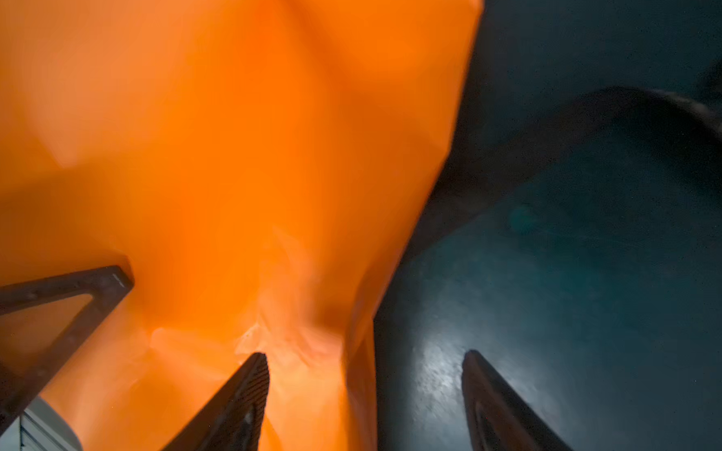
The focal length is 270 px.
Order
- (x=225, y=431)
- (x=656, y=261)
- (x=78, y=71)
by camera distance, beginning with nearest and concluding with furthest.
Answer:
(x=225, y=431), (x=78, y=71), (x=656, y=261)

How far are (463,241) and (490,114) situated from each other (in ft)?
0.24

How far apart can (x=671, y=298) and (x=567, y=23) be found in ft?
0.46

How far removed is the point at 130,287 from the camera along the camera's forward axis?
15.5 cm

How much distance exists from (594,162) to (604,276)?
0.182 ft

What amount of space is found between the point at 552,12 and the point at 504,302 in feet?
0.50

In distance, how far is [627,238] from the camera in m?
0.14

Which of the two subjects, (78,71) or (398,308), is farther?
(398,308)

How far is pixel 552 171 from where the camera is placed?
152 mm

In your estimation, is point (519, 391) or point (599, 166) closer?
point (599, 166)

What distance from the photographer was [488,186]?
165 mm

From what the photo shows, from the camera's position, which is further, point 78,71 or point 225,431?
point 78,71

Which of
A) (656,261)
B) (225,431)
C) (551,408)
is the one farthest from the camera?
(551,408)

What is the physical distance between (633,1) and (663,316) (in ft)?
0.47

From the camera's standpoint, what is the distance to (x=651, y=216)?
5.37 inches

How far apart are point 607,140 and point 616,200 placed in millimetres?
29

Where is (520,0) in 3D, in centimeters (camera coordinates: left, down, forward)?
(-9.0, -11.9, 15.2)

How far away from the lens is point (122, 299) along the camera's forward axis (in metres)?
0.15

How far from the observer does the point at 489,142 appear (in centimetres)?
16.3

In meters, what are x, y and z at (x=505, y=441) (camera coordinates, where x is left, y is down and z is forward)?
(-0.034, 0.048, 0.068)

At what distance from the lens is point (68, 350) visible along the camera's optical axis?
0.14 meters

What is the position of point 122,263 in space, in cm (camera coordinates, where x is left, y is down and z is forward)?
(13.4, 2.0, 15.1)

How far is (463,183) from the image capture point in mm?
171
